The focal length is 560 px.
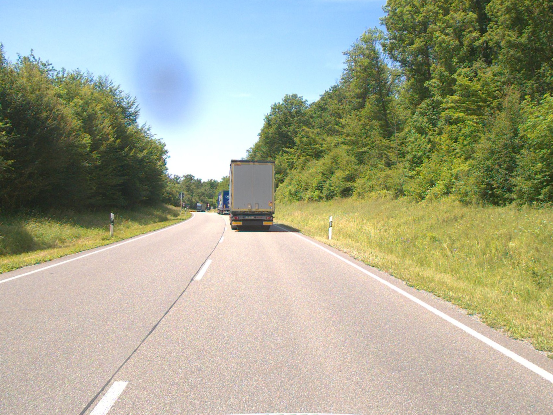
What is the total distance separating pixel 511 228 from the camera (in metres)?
18.1

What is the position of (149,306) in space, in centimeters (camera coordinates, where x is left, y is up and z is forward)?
(190, -141, 843)

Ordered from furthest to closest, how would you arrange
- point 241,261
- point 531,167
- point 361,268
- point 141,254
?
1. point 531,167
2. point 141,254
3. point 241,261
4. point 361,268

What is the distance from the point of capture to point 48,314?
25.4 feet

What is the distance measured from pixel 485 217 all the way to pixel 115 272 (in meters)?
14.8

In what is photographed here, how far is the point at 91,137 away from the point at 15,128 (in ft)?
40.0

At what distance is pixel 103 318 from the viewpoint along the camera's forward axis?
24.8ft

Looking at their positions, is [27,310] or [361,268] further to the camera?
[361,268]

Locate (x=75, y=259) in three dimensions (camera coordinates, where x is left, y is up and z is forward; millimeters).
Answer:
(5695, -1392, 15941)

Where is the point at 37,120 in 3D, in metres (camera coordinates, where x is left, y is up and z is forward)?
(12.55, 4.37, 29.46)

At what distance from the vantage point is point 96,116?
43.6 meters

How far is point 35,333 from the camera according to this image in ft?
21.9

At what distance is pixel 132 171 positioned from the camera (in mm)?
58036

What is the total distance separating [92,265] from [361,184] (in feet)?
138

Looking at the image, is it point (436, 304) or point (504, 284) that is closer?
point (436, 304)

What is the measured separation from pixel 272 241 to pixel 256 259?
790cm

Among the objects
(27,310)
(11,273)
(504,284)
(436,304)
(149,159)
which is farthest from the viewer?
(149,159)

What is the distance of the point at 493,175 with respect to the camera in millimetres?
24098

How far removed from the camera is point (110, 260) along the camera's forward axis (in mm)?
15463

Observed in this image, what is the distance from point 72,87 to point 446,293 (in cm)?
3846

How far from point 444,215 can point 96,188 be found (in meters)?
32.3

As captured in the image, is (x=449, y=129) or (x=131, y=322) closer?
(x=131, y=322)

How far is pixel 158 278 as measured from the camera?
38.9 ft
